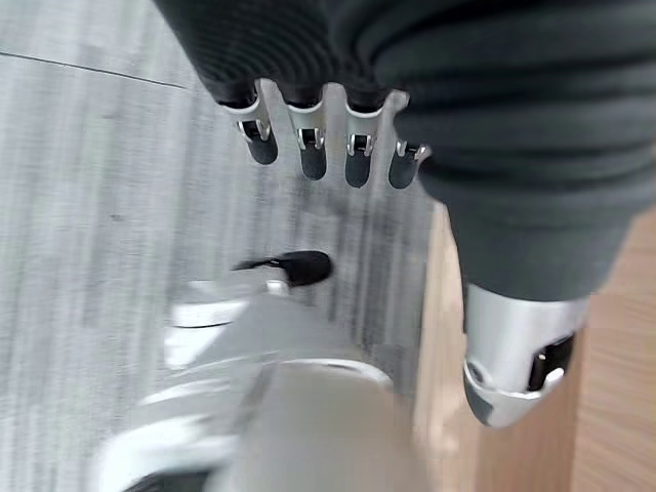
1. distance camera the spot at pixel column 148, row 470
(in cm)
The distance from the camera to the spot at pixel column 148, row 470 is 13 cm.
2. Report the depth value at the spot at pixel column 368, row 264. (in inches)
The range from the camera to the spot at pixel column 368, row 264 is 26 in.
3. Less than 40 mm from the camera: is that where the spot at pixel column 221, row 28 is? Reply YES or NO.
NO
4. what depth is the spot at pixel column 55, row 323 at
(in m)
The spot at pixel column 55, row 323 has a depth from the camera of 0.53 m.
